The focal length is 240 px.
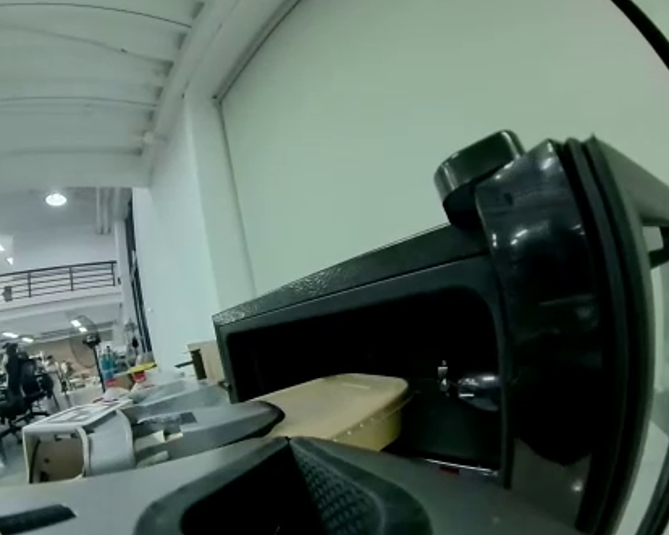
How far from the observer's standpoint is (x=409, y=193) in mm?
728

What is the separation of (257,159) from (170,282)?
116.5 cm

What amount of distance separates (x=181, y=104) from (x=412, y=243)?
2092mm

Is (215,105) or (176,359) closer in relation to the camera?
(215,105)

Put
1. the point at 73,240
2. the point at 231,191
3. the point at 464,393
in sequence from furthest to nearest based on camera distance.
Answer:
the point at 73,240
the point at 231,191
the point at 464,393

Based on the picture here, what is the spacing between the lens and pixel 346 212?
2.846 ft

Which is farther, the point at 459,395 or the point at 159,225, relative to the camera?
the point at 159,225

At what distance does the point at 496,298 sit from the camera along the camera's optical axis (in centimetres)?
11.7

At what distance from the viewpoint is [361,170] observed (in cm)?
82.9

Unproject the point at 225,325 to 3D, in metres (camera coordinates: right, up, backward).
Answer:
(-0.152, -0.079, -0.312)

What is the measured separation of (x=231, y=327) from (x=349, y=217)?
0.64 meters

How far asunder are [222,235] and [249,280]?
280 mm

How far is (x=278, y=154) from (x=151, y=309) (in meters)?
2.28

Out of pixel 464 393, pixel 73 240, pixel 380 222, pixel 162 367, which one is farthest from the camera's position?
pixel 73 240

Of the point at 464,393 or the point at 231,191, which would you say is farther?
the point at 231,191

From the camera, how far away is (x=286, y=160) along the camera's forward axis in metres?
1.06

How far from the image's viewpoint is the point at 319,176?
945mm

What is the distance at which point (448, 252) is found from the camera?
13.5 cm

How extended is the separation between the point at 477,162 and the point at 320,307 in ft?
0.48

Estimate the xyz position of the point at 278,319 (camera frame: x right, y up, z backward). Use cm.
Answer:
(-5.5, -5.1, -23.4)

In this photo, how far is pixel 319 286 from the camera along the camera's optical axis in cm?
19.6

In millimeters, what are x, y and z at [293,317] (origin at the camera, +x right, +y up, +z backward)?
(-37, -46, -219)

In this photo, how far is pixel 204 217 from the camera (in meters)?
1.16
